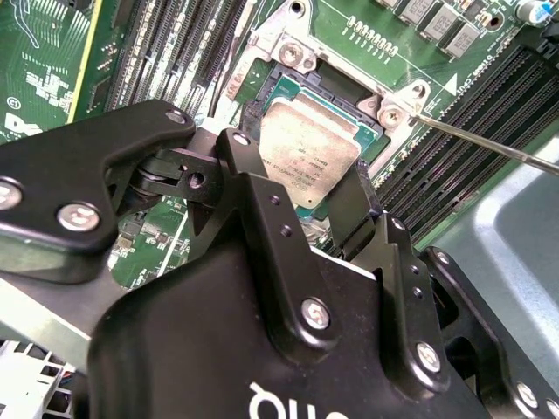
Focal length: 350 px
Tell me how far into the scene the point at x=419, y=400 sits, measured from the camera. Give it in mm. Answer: 70 mm
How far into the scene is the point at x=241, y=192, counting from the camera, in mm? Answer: 91 mm
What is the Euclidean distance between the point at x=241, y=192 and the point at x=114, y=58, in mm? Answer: 75 mm
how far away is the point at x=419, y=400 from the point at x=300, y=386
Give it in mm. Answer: 28 mm
